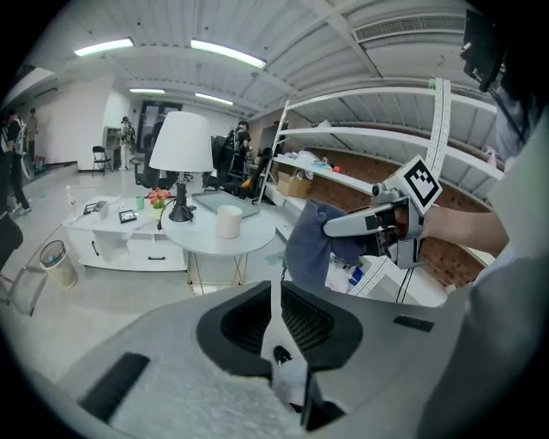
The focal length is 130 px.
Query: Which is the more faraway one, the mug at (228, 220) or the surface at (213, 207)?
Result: surface at (213, 207)
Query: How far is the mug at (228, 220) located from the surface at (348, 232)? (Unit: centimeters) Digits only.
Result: 33.9
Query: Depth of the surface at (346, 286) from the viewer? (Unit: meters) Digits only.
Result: 0.993
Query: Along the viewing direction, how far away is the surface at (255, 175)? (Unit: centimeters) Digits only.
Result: 187.4
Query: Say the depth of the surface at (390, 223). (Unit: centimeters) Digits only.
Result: 14.2
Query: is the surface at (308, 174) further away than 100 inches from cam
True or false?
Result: False
